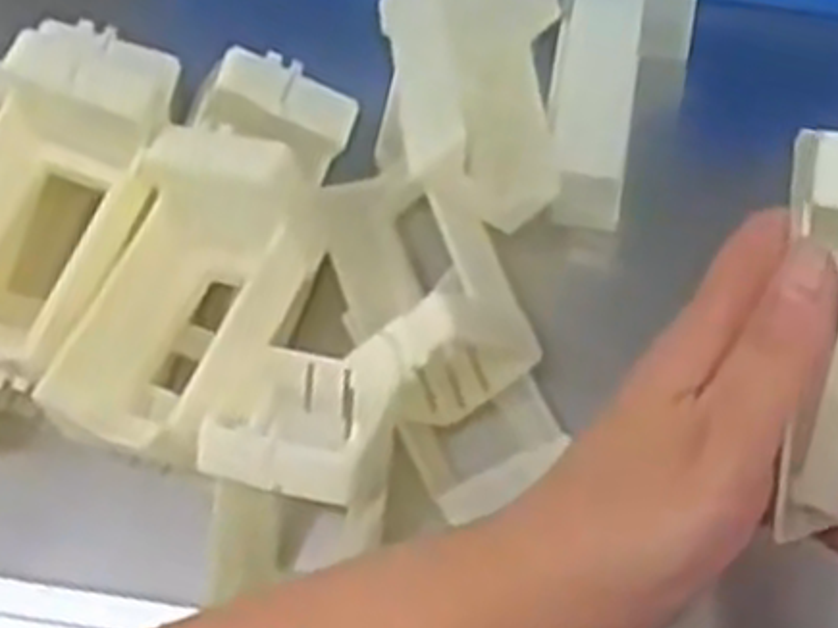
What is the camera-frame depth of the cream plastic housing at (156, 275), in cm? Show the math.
Edge pixels: (249, 136), (103, 444)
Physical span across the view ≈ 11.3 cm
Span in the image = √((249 − 103)² + (444 − 136)²) = 341 px
Focal length ≈ 1430 px
Distance = focal length × physical span ÷ span in the image = 1430 × 11.3 ÷ 341 = 47.4 cm
